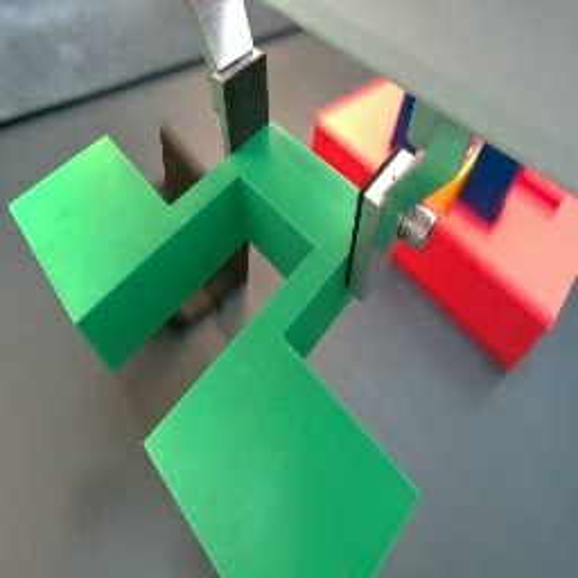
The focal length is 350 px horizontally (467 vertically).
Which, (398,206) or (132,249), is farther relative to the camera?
(132,249)

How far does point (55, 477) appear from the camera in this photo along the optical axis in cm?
20.7

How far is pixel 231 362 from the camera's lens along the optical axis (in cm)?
11.3

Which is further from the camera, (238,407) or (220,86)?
(220,86)

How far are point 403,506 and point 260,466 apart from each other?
0.128ft

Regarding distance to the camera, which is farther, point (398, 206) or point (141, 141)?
point (141, 141)

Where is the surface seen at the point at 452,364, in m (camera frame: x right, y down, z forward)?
(0.136, 0.046, 0.281)

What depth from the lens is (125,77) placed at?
41.4cm

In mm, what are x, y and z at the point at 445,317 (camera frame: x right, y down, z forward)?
(142, 19, 305)

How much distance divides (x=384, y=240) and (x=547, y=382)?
25.4 cm

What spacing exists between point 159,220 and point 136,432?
0.130 metres

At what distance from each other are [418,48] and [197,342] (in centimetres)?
22.7

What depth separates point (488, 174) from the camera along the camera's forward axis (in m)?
0.270

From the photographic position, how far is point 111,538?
0.641 ft

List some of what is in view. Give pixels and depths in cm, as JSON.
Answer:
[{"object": "bright green plastic block", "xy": [172, 272], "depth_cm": 14.7}]

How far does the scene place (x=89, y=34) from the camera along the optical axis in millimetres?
393

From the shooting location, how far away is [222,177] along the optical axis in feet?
0.496

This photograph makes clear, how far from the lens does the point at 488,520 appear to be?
0.737 ft
